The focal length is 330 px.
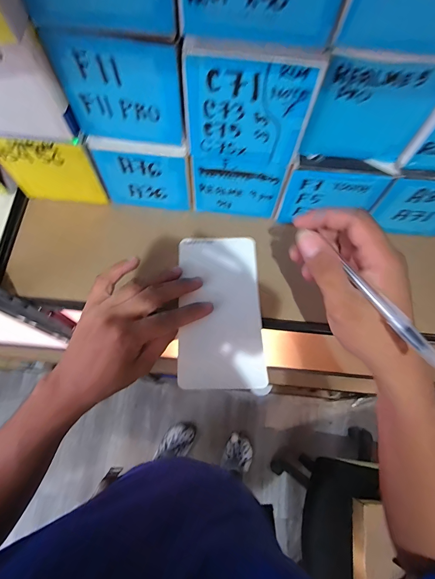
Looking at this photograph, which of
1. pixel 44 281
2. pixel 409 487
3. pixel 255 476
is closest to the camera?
pixel 409 487

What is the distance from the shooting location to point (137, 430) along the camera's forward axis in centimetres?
141.1

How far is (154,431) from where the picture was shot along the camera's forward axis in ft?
4.636

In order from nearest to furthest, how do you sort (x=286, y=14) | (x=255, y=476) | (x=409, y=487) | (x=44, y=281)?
(x=286, y=14), (x=409, y=487), (x=44, y=281), (x=255, y=476)

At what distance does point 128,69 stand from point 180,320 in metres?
0.212

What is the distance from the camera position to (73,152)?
0.314 metres

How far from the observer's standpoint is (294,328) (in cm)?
36.1

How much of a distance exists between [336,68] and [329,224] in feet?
0.354

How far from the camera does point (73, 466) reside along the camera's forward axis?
1357mm

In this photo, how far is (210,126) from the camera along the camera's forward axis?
0.895 ft

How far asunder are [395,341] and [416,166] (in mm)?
167

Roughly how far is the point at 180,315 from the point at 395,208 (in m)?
0.250

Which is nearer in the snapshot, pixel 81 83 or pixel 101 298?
pixel 81 83

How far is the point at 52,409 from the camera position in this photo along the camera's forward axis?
320 millimetres

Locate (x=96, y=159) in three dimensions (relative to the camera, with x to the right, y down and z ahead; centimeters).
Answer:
(-11.8, -12.7, 32.6)

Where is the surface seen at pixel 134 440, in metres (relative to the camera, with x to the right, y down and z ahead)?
(-0.346, 0.634, 1.396)

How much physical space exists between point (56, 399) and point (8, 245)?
0.185 metres

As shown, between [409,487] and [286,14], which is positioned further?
[409,487]

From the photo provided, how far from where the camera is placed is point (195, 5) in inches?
7.90

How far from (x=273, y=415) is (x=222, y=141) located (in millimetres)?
1439

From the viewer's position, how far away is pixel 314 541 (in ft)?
2.931

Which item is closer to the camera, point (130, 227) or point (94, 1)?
point (94, 1)

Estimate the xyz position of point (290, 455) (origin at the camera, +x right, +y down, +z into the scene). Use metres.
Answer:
(0.297, 0.680, 1.364)
